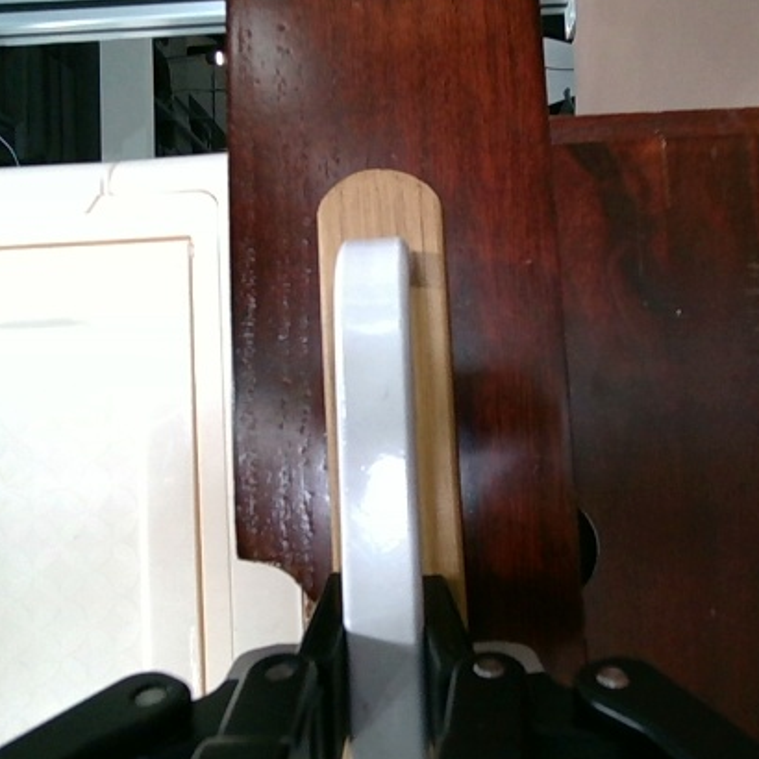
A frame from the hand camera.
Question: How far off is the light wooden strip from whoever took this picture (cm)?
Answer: 16.5 centimetres

